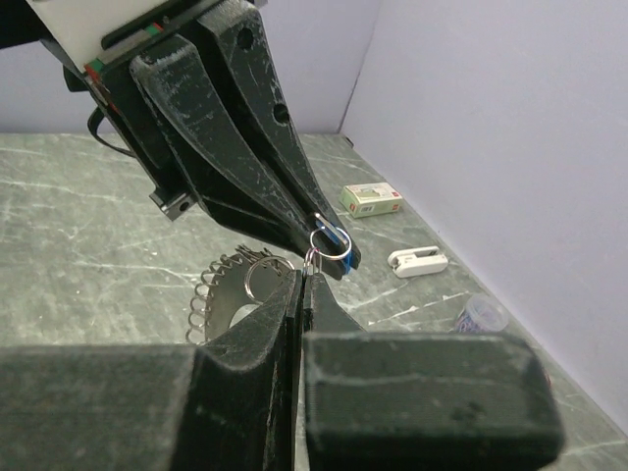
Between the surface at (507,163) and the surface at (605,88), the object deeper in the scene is the surface at (507,163).
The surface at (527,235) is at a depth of 24.5 inches.
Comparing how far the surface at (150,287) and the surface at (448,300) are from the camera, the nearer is the surface at (150,287).
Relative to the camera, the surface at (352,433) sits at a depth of 1.1 inches.
